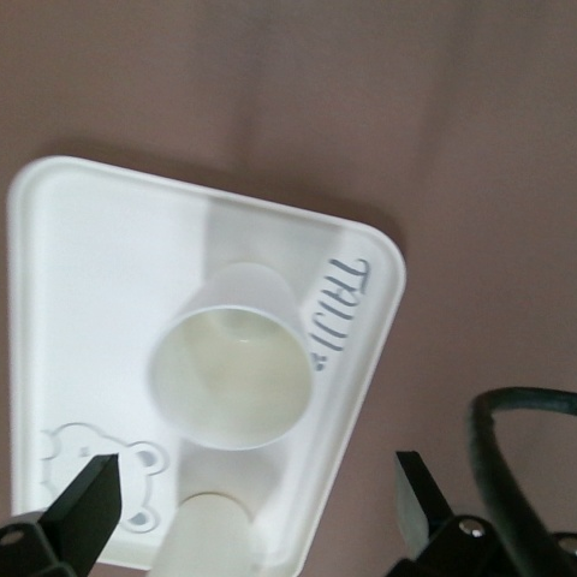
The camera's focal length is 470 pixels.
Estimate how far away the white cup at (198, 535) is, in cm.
33.6
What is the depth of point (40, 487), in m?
0.350
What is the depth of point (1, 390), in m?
0.320
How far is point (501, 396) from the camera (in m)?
0.304
